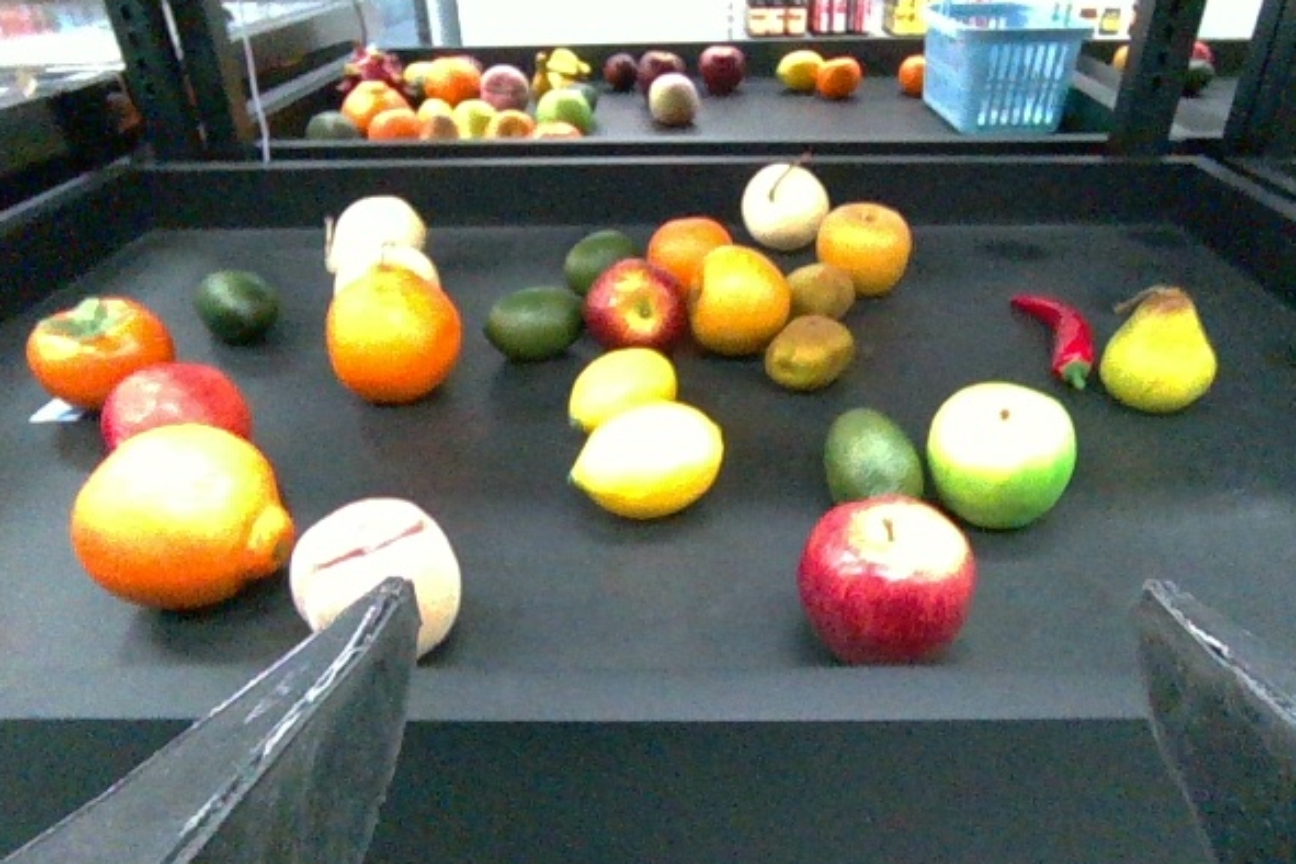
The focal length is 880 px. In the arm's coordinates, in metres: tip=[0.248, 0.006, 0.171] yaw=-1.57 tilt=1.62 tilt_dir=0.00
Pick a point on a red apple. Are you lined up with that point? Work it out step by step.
Red apple: at (887, 577)
Spot straight below the gripper: below the image
Gap right in the image ~ 0.072 m
Gap up in the image ~ 0.236 m
Image right, in the arm's axes = (cos(yaw), sin(yaw)) = (cos(-1.57), sin(-1.57)) = (0.001, -1.000)
Image up, in the arm's axes = (-sin(yaw), cos(yaw)) = (1.000, 0.001)
Move = gap right * image right + gap up * image up = 0.072 * (0.001, -1.000) + 0.236 * (1.000, 0.001) = (0.236, -0.072) m
Target = tip + move = (0.248, 0.006) + (0.236, -0.072) = (0.484, -0.066) m
Length of the move = sqrt(0.236**2 + (-0.072)**2) = 0.247 m
Lined up (within 0.02 m)? 0.247 >= 0.02, so no
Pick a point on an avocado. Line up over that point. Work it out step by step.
Avocado: at (873, 455)
Spot straight below the gripper: below the image
Gap right in the image ~ 0.091 m
Gap up in the image ~ 0.374 m
Image right, in the arm's axes = (cos(yaw), sin(yaw)) = (cos(-1.57), sin(-1.57)) = (0.001, -1.000)
Image up, in the arm's axes = (-sin(yaw), cos(yaw)) = (1.000, 0.001)
Move = gap right * image right + gap up * image up = 0.091 * (0.001, -1.000) + 0.374 * (1.000, 0.001) = (0.374, -0.091) m
Target = tip + move = (0.248, 0.006) + (0.374, -0.091) = (0.622, -0.085) m
Length of the move = sqrt(0.374**2 + (-0.091)**2) = 0.385 m
Lined up already (within 0.02 m)? 0.385 >= 0.02, so no
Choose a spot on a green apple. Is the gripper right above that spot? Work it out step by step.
Green apple: at (1003, 452)
Spot straight below the gripper: below the image
Gap right in the image ~ 0.162 m
Gap up in the image ~ 0.355 m
Image right, in the arm's axes = (cos(yaw), sin(yaw)) = (cos(-1.57), sin(-1.57)) = (0.001, -1.000)
Image up, in the arm's axes = (-sin(yaw), cos(yaw)) = (1.000, 0.001)
Move = gap right * image right + gap up * image up = 0.162 * (0.001, -1.000) + 0.355 * (1.000, 0.001) = (0.355, -0.162) m
Target = tip + move = (0.248, 0.006) + (0.355, -0.162) = (0.603, -0.156) m
Length of the move = sqrt(0.355**2 + (-0.162)**2) = 0.390 m
Lined up (within 0.02 m)? 0.390 >= 0.02, so no
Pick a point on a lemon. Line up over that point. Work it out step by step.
Lemon: at (645, 459)
Spot straight below the gripper: below the image
Gap right in the image ~ -0.044 m
Gap up in the image ~ 0.367 m
Image right, in the arm's axes = (cos(yaw), sin(yaw)) = (cos(-1.57), sin(-1.57)) = (0.001, -1.000)
Image up, in the arm's axes = (-sin(yaw), cos(yaw)) = (1.000, 0.001)
Move = gap right * image right + gap up * image up = -0.044 * (0.001, -1.000) + 0.367 * (1.000, 0.001) = (0.367, 0.044) m
Target = tip + move = (0.248, 0.006) + (0.367, 0.044) = (0.615, 0.050) m
Length of the move = sqrt(0.367**2 + 0.044**2) = 0.370 m
Lined up already (within 0.02 m)? 0.370 >= 0.02, so no
